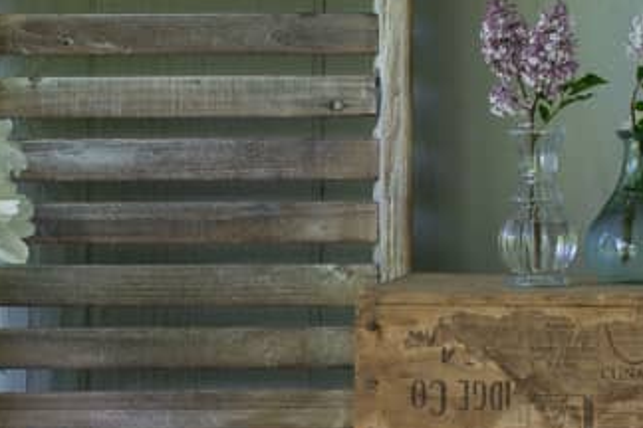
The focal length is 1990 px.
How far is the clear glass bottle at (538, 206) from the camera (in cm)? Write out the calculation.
Endpoints: (538, 127), (538, 284)
True size ≈ 13.4 cm
Size in pixels = 284 - 127 = 157 px
Depth = focal length × true size / size in pixels = 1990 × 13.4 / 157 = 169.8 cm
